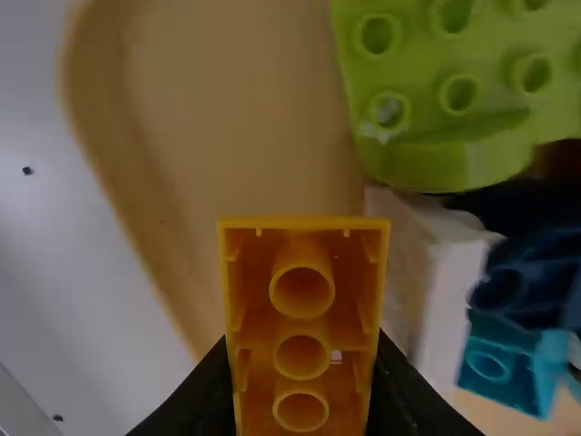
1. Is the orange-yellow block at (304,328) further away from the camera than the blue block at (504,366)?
Nope.
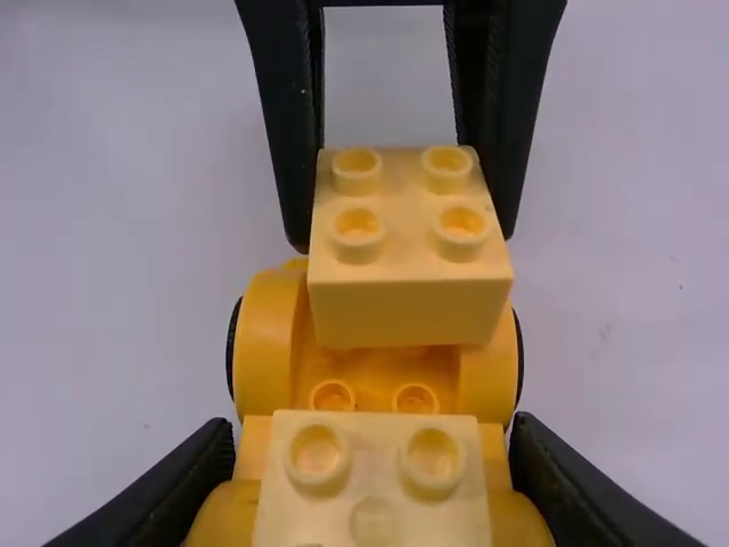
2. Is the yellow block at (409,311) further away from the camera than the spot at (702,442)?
Nope.
